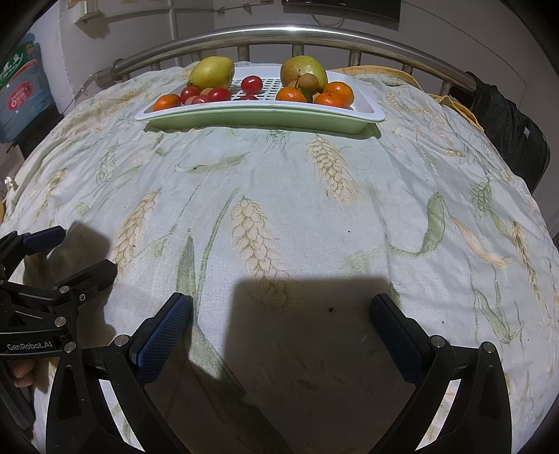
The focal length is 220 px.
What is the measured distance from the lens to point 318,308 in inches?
4.13

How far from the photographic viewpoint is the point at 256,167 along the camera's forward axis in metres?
0.174

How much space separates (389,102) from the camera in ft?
0.944

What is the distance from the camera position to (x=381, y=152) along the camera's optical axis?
0.636 ft

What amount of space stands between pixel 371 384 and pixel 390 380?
0.43 inches

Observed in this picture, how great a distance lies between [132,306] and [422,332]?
14.8 cm

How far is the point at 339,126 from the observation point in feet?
0.686

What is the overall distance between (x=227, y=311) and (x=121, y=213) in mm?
121

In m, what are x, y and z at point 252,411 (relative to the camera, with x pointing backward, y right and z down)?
(-0.073, -0.012, 0.082)

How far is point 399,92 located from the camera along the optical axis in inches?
13.47

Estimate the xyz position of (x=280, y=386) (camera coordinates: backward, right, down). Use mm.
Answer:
(-81, 1, 71)

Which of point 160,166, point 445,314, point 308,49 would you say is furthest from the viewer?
point 308,49

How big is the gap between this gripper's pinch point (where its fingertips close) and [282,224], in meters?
0.044

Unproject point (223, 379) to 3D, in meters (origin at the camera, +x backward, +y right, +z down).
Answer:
(-0.083, -0.026, 0.069)

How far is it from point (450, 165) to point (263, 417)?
305 millimetres

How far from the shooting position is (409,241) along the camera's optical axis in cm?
12.8

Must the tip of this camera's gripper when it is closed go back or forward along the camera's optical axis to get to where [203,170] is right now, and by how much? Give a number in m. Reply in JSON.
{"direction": "forward", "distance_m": 0.040}

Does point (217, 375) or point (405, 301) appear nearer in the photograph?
point (217, 375)

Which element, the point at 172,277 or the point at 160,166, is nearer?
the point at 172,277

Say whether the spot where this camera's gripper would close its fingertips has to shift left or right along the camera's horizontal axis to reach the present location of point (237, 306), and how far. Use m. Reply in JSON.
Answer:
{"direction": "left", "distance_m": 0.022}

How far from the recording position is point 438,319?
9.5 cm

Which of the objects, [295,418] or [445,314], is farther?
[445,314]

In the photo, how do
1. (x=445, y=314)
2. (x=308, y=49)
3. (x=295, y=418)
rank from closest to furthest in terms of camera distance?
1. (x=295, y=418)
2. (x=445, y=314)
3. (x=308, y=49)

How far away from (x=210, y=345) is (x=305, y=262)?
6.9 cm

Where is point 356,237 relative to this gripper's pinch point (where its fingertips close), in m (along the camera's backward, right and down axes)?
(-0.003, 0.049, -0.034)

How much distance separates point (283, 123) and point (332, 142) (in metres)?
0.059

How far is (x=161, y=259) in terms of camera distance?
120 millimetres
